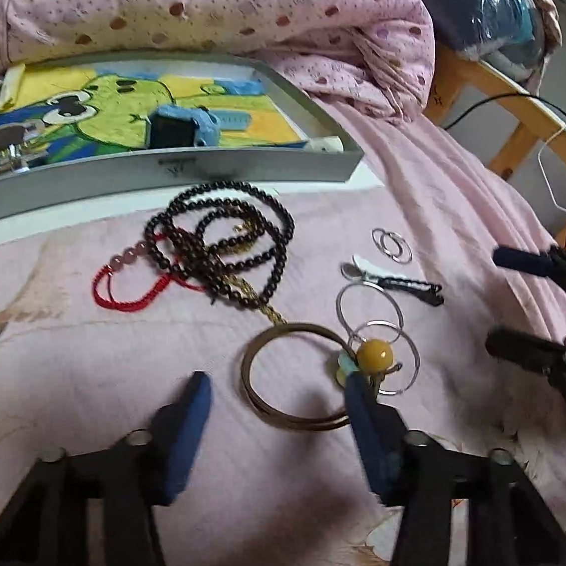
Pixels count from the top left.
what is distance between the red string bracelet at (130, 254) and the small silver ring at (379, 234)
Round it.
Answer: roughly 18 cm
